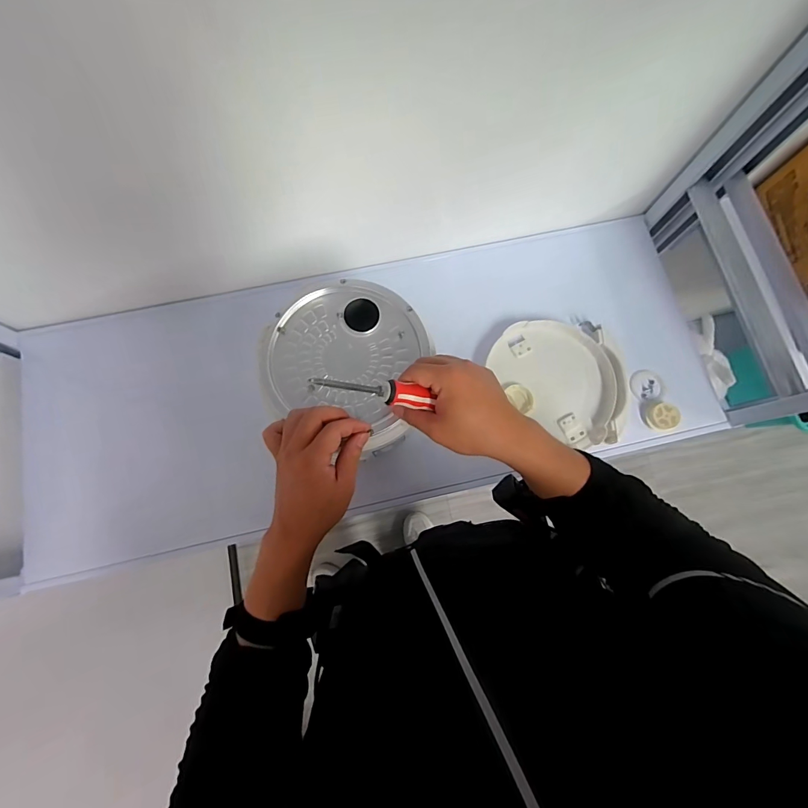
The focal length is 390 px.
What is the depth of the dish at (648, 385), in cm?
64.0
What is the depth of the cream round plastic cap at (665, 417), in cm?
61.6
